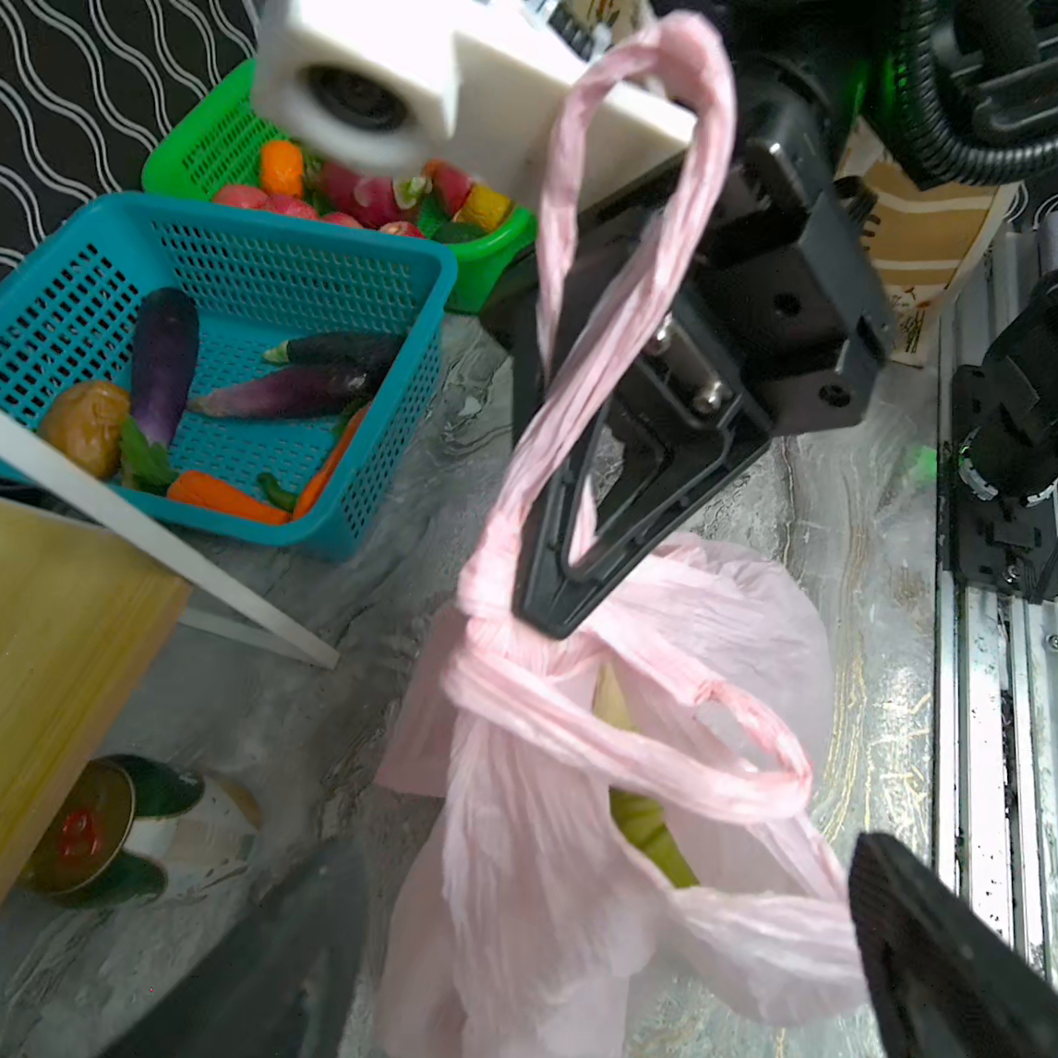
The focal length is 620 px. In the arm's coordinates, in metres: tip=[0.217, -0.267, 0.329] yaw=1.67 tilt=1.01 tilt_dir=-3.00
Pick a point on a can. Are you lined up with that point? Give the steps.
Can: at (116, 833)
Where the gripper would land if it went straight down: (644, 910)
Error right in the image ≈ -0.244 m
Error up in the image ≈ 0.029 m
Image right, in the arm's axes = (cos(yaw), sin(yaw)) = (cos(1.67), sin(1.67)) = (-0.099, 0.995)
Image up, in the arm's axes = (-sin(yaw), cos(yaw)) = (-0.995, -0.099)
Move = error right × image right + error up × image up = -0.244 × (-0.099, 0.995) + 0.029 × (-0.995, -0.099) = (-0.005, -0.246) m
Goal = tip + move = (0.217, -0.267) + (-0.005, -0.246) = (0.212, -0.513) m
Distance to move = √((-0.005)² + (-0.246)²) = 0.246 m
Lined up (within 0.02 m)? 0.246 ≥ 0.02, so no
